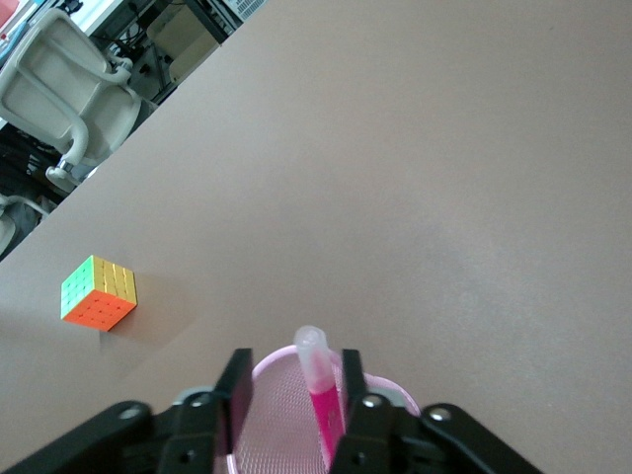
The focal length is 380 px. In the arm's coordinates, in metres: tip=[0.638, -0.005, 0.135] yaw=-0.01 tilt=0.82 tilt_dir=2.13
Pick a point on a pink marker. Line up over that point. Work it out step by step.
Pink marker: at (318, 379)
Where the gripper would land: (334, 399)
Gap right in the picture ~ -0.002 m
Gap up in the picture ~ 0.008 m
Picture right, in the arm's axes = (cos(yaw), sin(yaw)) = (cos(-0.01), sin(-0.01)) = (1.000, -0.010)
Picture up, in the arm's axes = (-sin(yaw), cos(yaw)) = (0.010, 1.000)
Move = gap right * picture right + gap up * picture up = -0.002 * (1.000, -0.010) + 0.008 * (0.010, 1.000) = (-0.002, 0.008) m
Target = tip + move = (0.638, -0.005) + (-0.002, 0.008) = (0.636, 0.003) m
Length of the move = sqrt((-0.002)**2 + 0.008**2) = 0.008 m
Lined up before moving (within 0.02 m)? 0.008 < 0.02, so yes
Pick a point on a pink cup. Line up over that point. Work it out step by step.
Pink cup: at (271, 420)
Where the gripper would land: (334, 399)
Gap right in the picture ~ -0.060 m
Gap up in the picture ~ -0.002 m
Picture right, in the arm's axes = (cos(yaw), sin(yaw)) = (cos(-0.01), sin(-0.01)) = (1.000, -0.010)
Picture up, in the arm's axes = (-sin(yaw), cos(yaw)) = (0.010, 1.000)
Move = gap right * picture right + gap up * picture up = -0.060 * (1.000, -0.010) + (-0.002) * (0.010, 1.000) = (-0.060, -0.001) m
Target = tip + move = (0.638, -0.005) + (-0.060, -0.001) = (0.578, -0.006) m
Length of the move = sqrt((-0.060)**2 + (-0.001)**2) = 0.060 m
Lined up before moving (within 0.02 m)? 0.060 >= 0.02, so no
